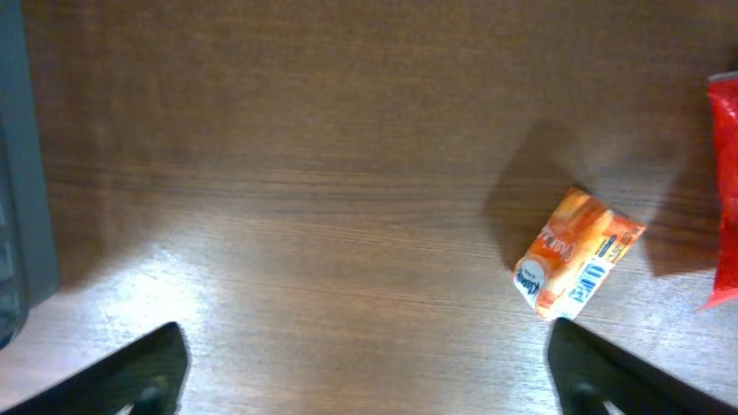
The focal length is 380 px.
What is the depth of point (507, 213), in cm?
25.9
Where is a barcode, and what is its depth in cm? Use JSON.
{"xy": [593, 272], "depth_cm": 21.0}
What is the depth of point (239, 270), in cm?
29.0
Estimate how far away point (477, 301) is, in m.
0.28
